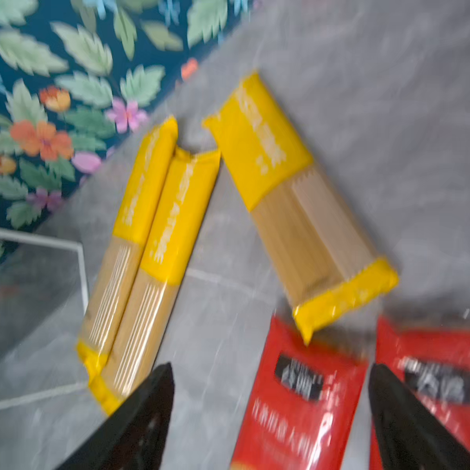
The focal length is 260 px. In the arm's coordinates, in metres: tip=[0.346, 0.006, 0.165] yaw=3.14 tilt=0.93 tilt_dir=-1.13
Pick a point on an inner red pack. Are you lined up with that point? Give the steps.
Inner red pack: pixel (299, 413)
Spot straight below the gripper: (357, 347)
Offset right in the picture ≈ -0.043 m
Offset up in the picture ≈ -0.044 m
Picture right, in the arm's axes = (cos(yaw), sin(yaw)) = (cos(3.14), sin(3.14)) = (-1.000, 0.002)
Picture up, in the arm's axes = (-sin(yaw), cos(yaw)) = (-0.002, -1.000)
Move = offset right × picture right + offset up × picture up = -0.043 × (-1.000, 0.002) + (-0.044) × (-0.002, -1.000) = (0.043, 0.044) m
Goal = tip + move = (0.346, 0.006) + (0.043, 0.044) = (0.389, 0.050) m
Length of the move = √(0.043² + 0.044²) = 0.062 m
Lined up (within 0.02 m)? 0.062 ≥ 0.02, so no
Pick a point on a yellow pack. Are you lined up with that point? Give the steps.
Yellow pack: pixel (333, 270)
Spot straight below the gripper: (357, 347)
Offset right in the picture ≈ -0.006 m
Offset up in the picture ≈ 0.057 m
Picture right, in the arm's axes = (cos(yaw), sin(yaw)) = (cos(3.14), sin(3.14)) = (-1.000, 0.002)
Picture up, in the arm's axes = (-sin(yaw), cos(yaw)) = (-0.002, -1.000)
Move = offset right × picture right + offset up × picture up = -0.006 × (-1.000, 0.002) + 0.057 × (-0.002, -1.000) = (0.006, -0.057) m
Goal = tip + move = (0.346, 0.006) + (0.006, -0.057) = (0.352, -0.051) m
Length of the move = √(0.006² + (-0.057)²) = 0.057 m
Lined up (within 0.02 m)? 0.057 ≥ 0.02, so no
